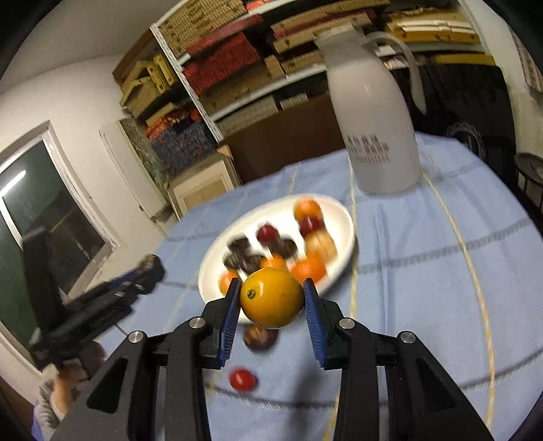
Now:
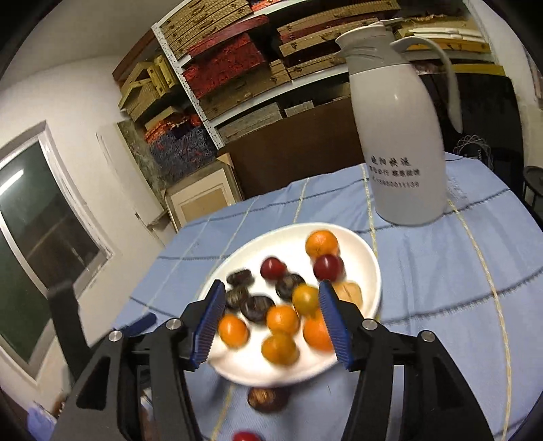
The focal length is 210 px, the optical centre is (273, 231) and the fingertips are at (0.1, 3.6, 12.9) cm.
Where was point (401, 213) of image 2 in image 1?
[376, 184]
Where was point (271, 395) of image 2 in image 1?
[264, 332]
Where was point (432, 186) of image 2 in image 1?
[403, 159]
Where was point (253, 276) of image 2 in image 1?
[250, 242]
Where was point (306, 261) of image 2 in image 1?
[295, 226]
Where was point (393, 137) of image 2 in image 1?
[363, 120]
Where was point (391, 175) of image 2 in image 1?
[364, 152]
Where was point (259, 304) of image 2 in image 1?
[254, 260]
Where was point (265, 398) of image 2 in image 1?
[259, 335]
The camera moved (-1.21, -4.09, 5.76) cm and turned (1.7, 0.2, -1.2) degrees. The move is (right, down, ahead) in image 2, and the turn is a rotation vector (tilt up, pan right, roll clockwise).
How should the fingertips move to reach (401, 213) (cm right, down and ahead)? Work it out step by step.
Match in image 1: (376, 184)
Lens distortion: too large to triangulate
Estimated depth ≈ 27.5 cm
Right of the camera ≈ 19.5 cm
Down from the camera ≈ -2.7 cm
Offset = (right, down, depth) - fingertips = (19.5, -2.7, 27.5) - (0.1, 3.6, 12.9) = (19.4, -6.3, 14.6) cm
Would closing now pinch that exact spot? no
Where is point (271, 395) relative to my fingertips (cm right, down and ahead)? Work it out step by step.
Match in image 1: (264, 332)
Lens distortion: too large to triangulate
Estimated depth ≈ 15.6 cm
Right of the camera ≈ -0.2 cm
Down from the camera ≈ 15.9 cm
Offset = (right, down, depth) - fingertips = (-0.2, 15.9, 15.6) - (0.1, 3.6, 12.9) = (-0.3, 12.3, 2.7) cm
Would closing now pinch that exact spot? no
